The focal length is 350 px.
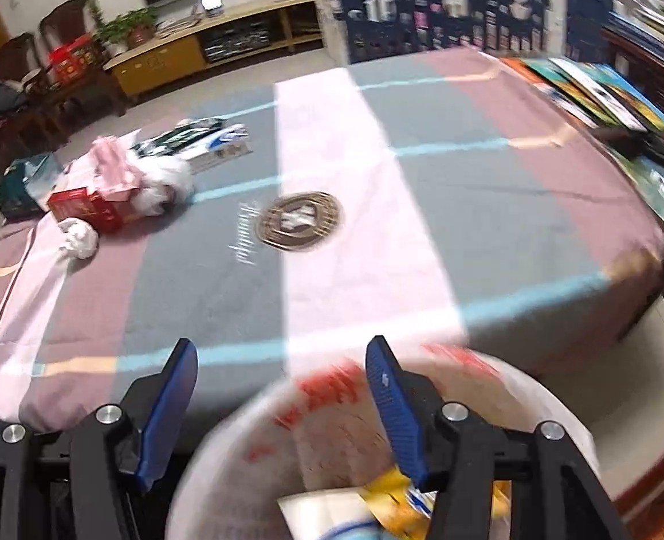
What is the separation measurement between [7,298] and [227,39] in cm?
219.5

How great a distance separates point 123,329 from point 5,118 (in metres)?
2.964

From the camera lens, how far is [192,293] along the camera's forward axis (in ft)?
0.984

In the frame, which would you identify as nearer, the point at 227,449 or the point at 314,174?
the point at 227,449

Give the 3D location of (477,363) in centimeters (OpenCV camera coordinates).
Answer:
(9.9, 6.3, 21.7)

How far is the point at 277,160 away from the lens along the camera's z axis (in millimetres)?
410

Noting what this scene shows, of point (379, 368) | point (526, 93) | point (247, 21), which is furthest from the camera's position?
point (247, 21)

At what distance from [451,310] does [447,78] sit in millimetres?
434

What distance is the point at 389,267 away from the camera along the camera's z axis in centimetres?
28.9

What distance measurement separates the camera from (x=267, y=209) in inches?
14.05

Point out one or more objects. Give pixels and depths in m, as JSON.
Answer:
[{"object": "white-lined bin", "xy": [225, 503], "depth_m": 0.200}]

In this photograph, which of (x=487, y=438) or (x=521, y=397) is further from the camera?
(x=521, y=397)

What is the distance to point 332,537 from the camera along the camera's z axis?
243 mm

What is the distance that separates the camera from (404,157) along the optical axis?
0.379 metres

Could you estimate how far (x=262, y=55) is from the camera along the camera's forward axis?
2.107 m

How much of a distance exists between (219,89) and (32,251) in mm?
1841

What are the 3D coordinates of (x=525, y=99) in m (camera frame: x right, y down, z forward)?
(0.301, -0.248, 0.430)

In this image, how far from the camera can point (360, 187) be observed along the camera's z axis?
357 mm
